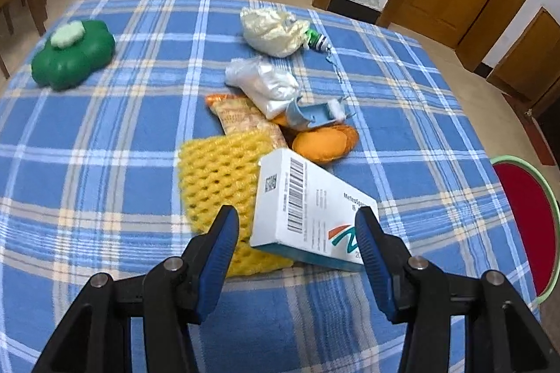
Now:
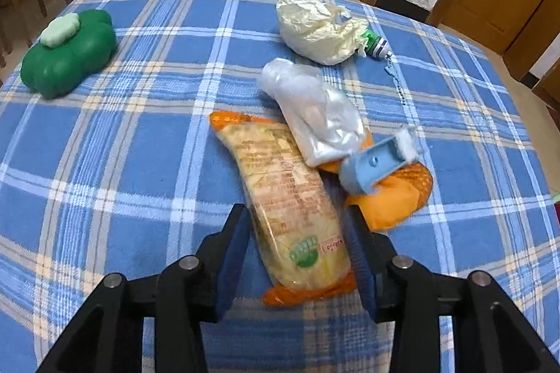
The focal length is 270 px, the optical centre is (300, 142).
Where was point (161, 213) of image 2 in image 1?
[166, 161]
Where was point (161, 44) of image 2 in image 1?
[151, 47]
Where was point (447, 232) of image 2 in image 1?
[382, 171]
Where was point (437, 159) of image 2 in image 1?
[370, 120]
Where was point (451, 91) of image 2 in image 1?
[383, 72]
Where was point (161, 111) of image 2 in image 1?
[158, 94]
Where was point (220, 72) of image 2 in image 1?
[200, 65]
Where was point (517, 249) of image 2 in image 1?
[452, 188]
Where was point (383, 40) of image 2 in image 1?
[323, 37]
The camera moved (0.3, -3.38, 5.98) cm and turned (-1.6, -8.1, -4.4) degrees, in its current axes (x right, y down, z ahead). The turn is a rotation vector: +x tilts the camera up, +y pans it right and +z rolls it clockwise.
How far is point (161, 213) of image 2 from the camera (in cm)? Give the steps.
Same point in image 1: (166, 161)
Lens distortion: too large to triangulate
Estimated depth: about 12.1 cm
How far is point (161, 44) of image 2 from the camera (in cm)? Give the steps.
Same point in image 1: (151, 47)
Lens distortion: too large to triangulate
Estimated depth: about 18.6 cm
